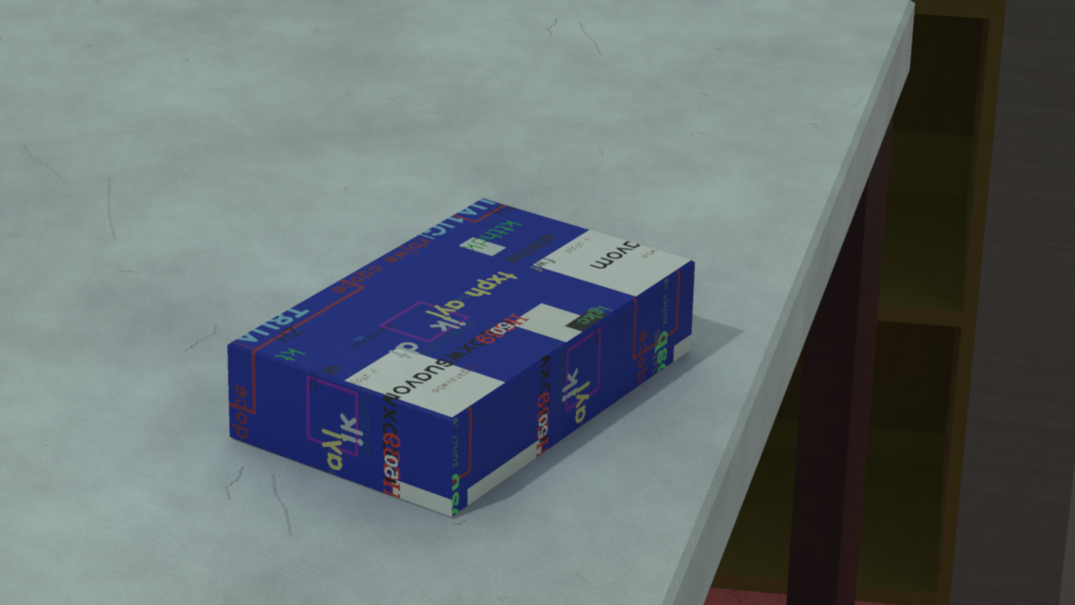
* **distance between the box located at <460, 354> and pixel <266, 390>:** 0.051 m.
* **spatial distance pixel <439, 299> to pixel <186, 76>:** 0.246 m.
* **the box located at <460, 354> camera distance:** 0.788 m.
* **lens-to-pixel <820, 59> distance:** 1.058 m.
* **sensor-to-pixel <266, 390> distance:** 0.789 m.
